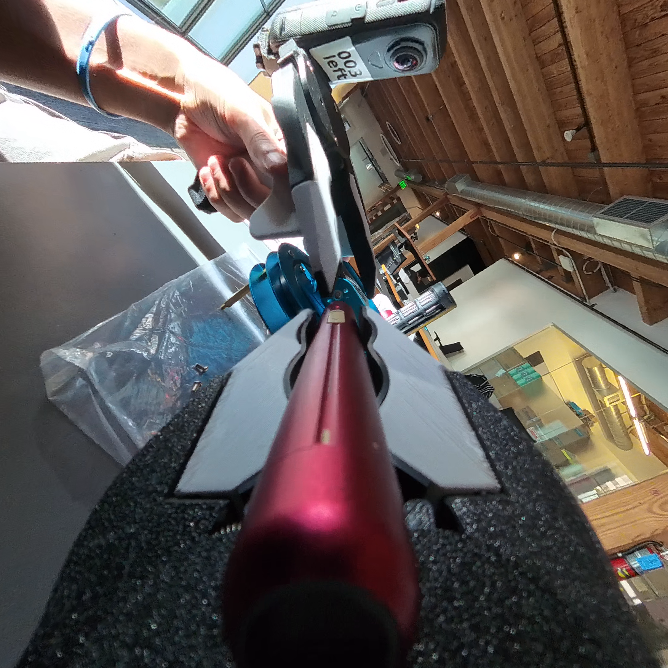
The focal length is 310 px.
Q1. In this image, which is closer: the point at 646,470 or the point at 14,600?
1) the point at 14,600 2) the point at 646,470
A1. 1

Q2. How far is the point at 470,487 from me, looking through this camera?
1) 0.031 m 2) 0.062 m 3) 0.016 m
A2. 2

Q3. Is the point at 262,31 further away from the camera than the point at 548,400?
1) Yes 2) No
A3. 2

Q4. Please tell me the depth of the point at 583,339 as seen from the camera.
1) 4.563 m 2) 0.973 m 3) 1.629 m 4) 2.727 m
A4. 1

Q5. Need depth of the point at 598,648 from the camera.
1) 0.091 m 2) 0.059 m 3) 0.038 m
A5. 3

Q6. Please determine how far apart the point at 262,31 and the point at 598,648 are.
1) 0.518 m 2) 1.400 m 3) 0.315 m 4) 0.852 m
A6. 3

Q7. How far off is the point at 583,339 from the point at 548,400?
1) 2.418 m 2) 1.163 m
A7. 2

